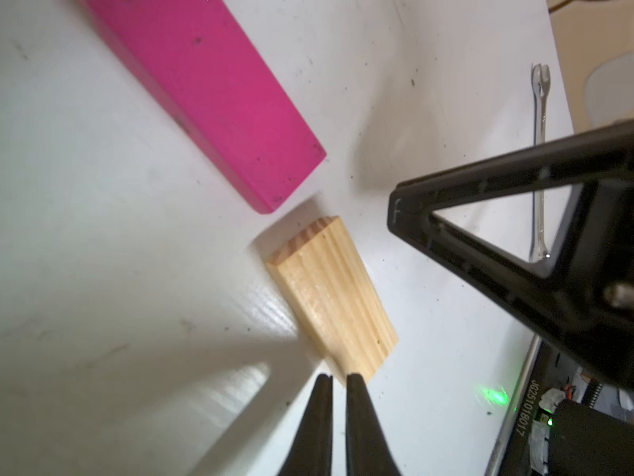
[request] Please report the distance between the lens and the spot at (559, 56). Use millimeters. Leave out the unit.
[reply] 276
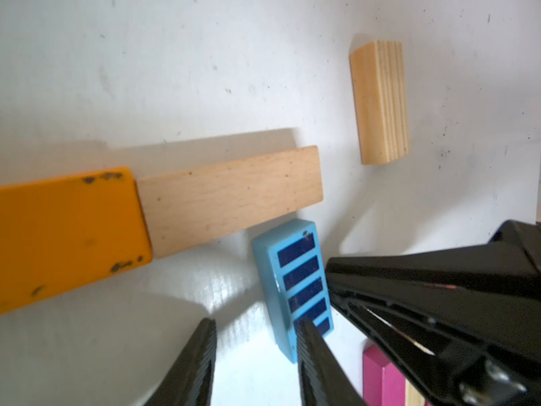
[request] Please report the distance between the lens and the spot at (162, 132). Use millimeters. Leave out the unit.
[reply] 78
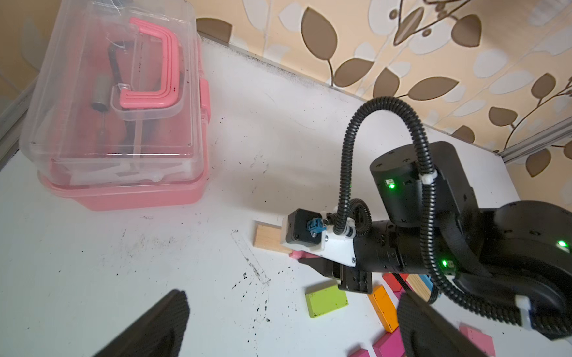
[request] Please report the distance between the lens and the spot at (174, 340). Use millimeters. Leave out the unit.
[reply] 87
